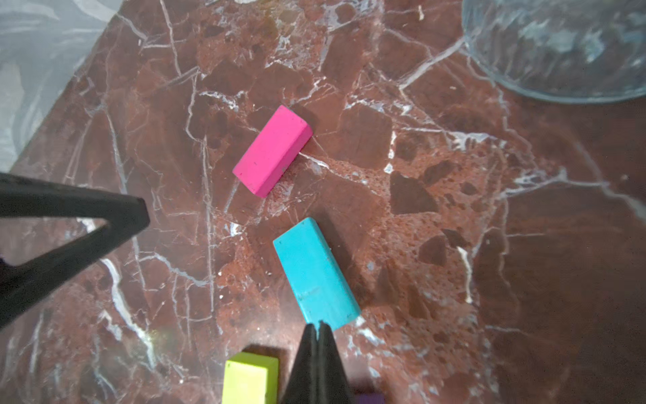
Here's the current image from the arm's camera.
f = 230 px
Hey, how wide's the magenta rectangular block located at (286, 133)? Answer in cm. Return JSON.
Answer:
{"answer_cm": 3.2}
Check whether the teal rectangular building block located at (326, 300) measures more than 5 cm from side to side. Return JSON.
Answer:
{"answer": false}
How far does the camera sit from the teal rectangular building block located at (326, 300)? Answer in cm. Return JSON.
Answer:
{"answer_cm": 12.8}
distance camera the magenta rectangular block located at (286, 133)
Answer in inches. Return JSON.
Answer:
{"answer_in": 6.4}
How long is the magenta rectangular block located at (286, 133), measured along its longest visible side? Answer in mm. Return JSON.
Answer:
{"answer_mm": 59}
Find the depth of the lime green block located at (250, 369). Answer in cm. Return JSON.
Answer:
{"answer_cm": 13.4}
